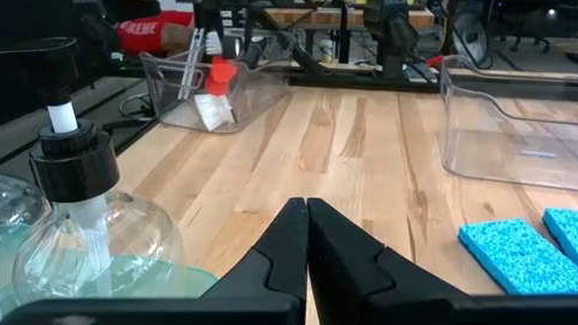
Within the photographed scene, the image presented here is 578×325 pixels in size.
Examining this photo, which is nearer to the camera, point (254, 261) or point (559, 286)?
point (254, 261)

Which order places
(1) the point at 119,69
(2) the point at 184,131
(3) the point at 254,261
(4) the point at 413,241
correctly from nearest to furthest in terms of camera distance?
(3) the point at 254,261 → (4) the point at 413,241 → (2) the point at 184,131 → (1) the point at 119,69

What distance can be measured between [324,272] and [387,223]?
31.2 centimetres

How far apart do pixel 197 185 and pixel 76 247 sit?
0.863ft

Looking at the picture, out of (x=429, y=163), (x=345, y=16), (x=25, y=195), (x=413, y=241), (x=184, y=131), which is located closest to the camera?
(x=25, y=195)

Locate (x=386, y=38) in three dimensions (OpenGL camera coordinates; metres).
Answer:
(0.177, 0.227, -0.706)

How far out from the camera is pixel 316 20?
1611 millimetres

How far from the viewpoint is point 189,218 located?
0.385 m

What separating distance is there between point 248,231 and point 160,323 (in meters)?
0.340

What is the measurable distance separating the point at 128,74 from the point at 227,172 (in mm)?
506

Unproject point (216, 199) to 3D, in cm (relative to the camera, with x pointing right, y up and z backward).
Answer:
(-7.8, -4.0, -41.4)

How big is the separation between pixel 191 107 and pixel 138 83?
11.96 inches

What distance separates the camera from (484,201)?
0.415 m

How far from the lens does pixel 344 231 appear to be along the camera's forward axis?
3.28 inches

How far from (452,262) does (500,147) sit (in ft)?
0.773

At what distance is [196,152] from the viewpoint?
508 mm

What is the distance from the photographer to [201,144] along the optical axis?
53.0cm

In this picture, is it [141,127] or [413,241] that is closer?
[413,241]

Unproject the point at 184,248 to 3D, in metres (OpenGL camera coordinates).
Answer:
(-0.094, -0.077, -0.344)

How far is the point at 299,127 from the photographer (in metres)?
0.585

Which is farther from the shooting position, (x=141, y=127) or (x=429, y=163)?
(x=141, y=127)

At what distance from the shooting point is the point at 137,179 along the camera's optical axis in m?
0.450

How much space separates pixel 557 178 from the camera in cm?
45.2
